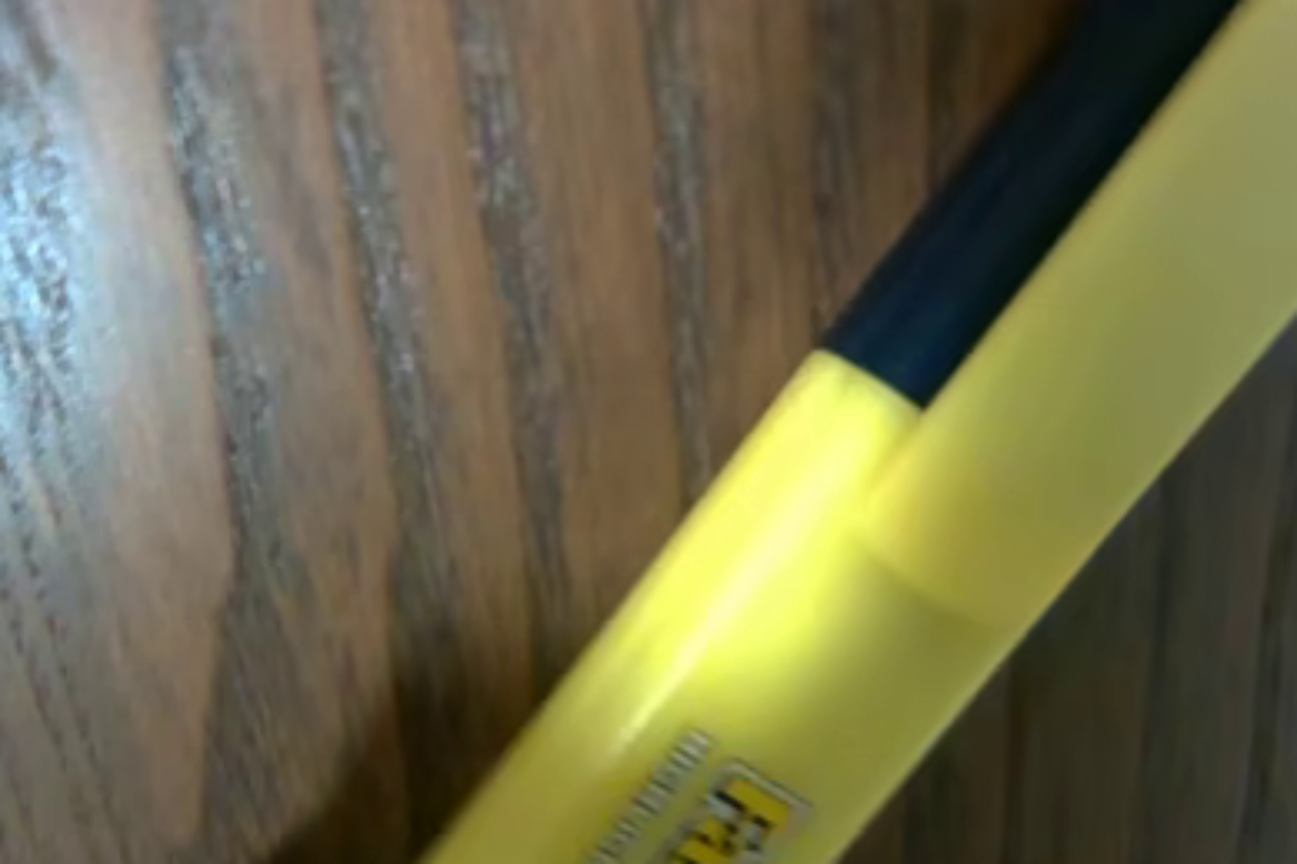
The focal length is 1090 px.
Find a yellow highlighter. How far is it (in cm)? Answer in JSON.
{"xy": [898, 525], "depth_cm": 7.4}
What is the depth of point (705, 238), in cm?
8.0
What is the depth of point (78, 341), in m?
0.080
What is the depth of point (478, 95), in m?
0.076
